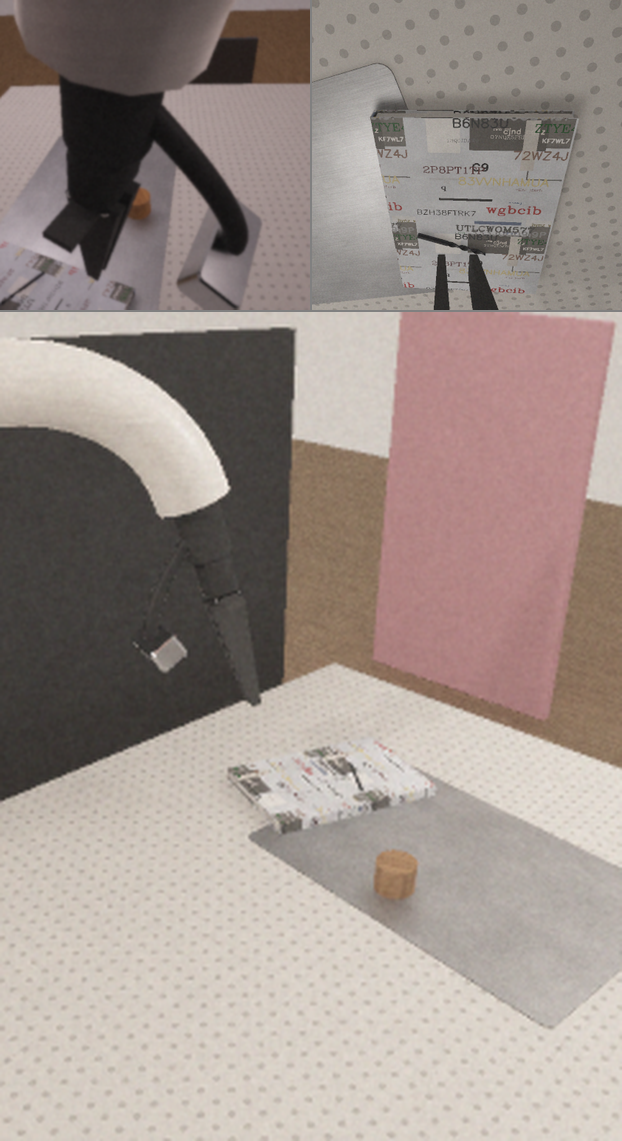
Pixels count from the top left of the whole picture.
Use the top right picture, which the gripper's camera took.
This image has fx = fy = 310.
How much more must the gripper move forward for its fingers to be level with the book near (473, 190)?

approximately 12.3cm

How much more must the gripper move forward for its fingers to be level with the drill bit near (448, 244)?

approximately 13.7cm

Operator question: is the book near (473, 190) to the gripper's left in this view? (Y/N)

N

